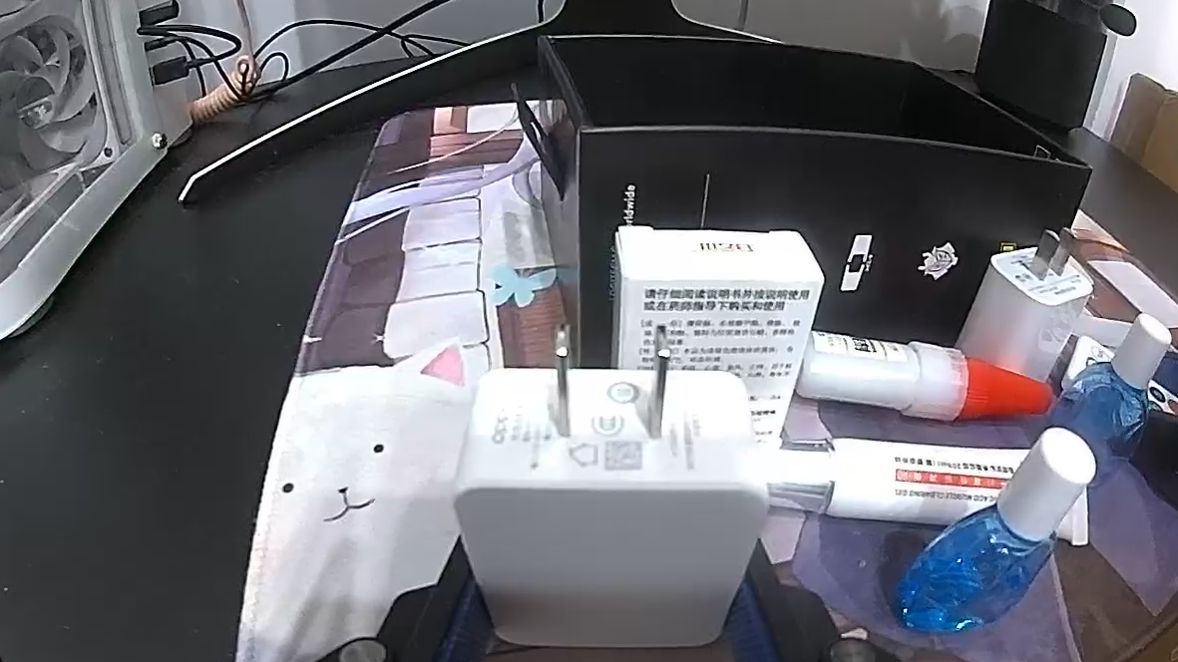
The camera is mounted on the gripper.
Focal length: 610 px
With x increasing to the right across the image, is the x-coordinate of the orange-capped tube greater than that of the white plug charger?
yes
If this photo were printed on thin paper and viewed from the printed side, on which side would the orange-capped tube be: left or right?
right
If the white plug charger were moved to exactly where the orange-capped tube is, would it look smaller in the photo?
yes
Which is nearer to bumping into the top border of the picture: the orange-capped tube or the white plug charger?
the orange-capped tube
